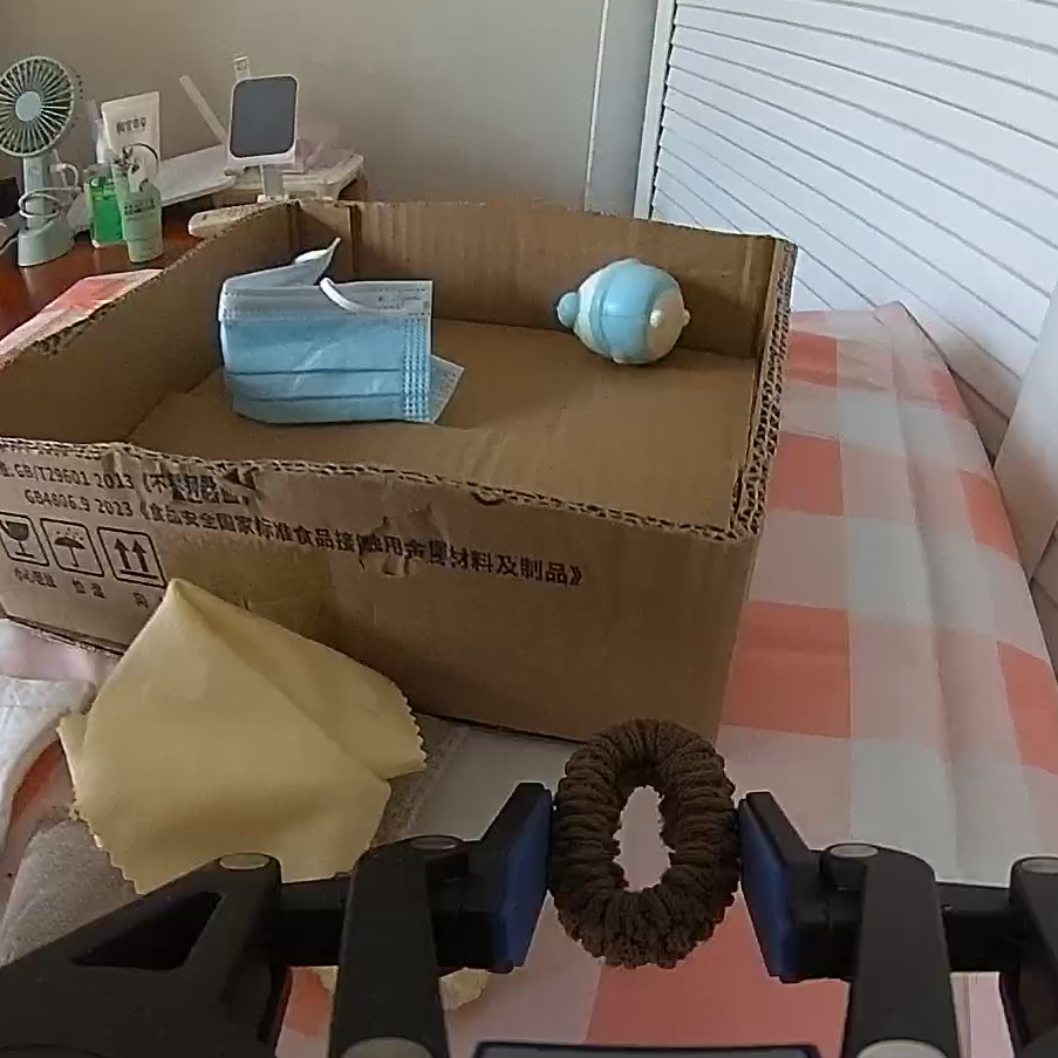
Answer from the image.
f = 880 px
Input: Now find how far the cardboard box near [543, 561] is from the small fan near [34, 96].
Output: Approximately 83 cm.
Input: What's the grasp width for the light blue round toy near [627, 313]?
Output: Approximately 5 cm.
Input: How far is the cardboard box near [543, 561] from me, looking through this camera?
Output: Approximately 19 cm.
Input: From the camera's point of view, which is nearer: the small fan near [34, 96] or the light blue round toy near [627, 313]?
Output: The light blue round toy.
